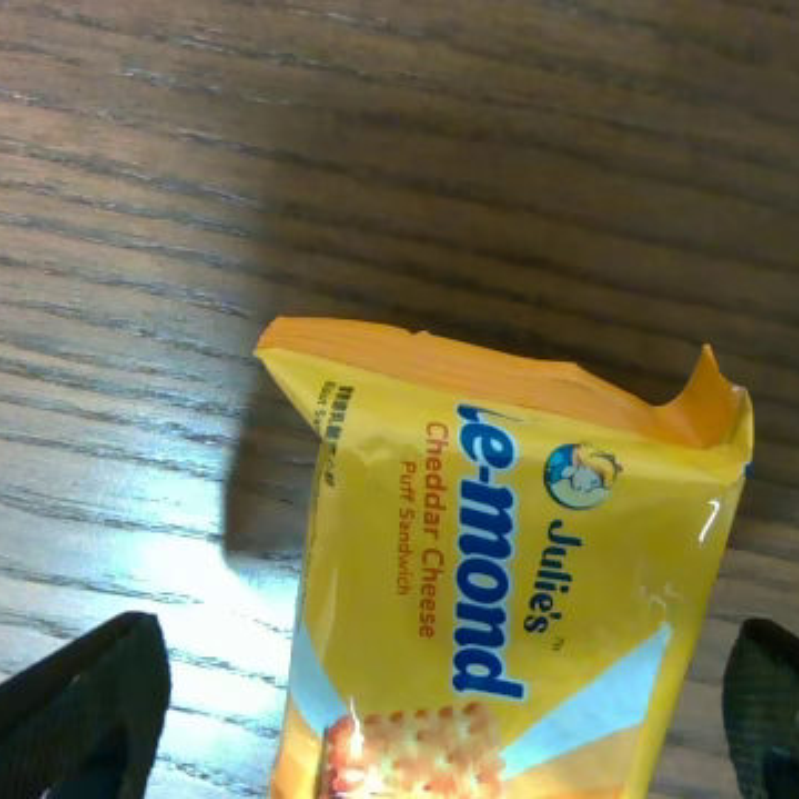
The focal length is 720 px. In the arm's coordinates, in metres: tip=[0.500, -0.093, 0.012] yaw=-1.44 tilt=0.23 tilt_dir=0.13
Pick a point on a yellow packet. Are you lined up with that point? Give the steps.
Yellow packet: pixel (527, 498)
Where the gripper would land: (433, 655)
Error right in the picture ~ 0.010 m
Error up in the picture ~ 0.026 m
Picture right, in the arm's axes = (cos(yaw), sin(yaw)) = (cos(-1.44), sin(-1.44)) = (0.130, -0.991)
Picture up, in the arm's axes = (-sin(yaw), cos(yaw)) = (0.991, 0.130)
Move = error right * picture right + error up * picture up = 0.010 * (0.130, -0.991) + 0.026 * (0.991, 0.130) = (0.027, -0.007) m
New position = tip + move = (0.500, -0.093) + (0.027, -0.007) = (0.527, -0.100) m
Length of the move = sqrt(0.027**2 + (-0.007)**2) = 0.028 m
Lined up (within 0.02 m)? 0.028 >= 0.02, so no
